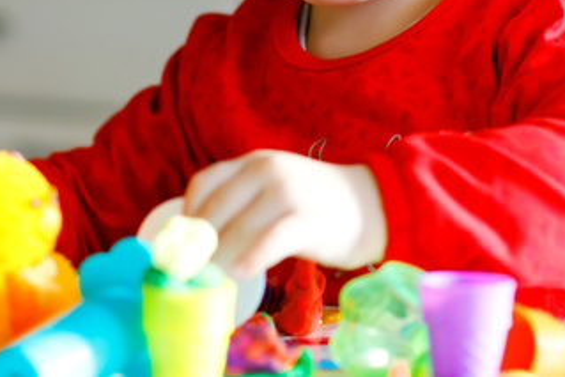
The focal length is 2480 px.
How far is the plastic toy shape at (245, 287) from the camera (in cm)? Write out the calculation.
Edges: (151, 210), (259, 306)
Actual size ≈ 4.6 cm
Apparent size = √((259 − 151)² + (306 − 210)²) = 144 px
Depth = focal length × actual size ÷ apparent size = 2480 × 4.6 ÷ 144 = 79.2 cm
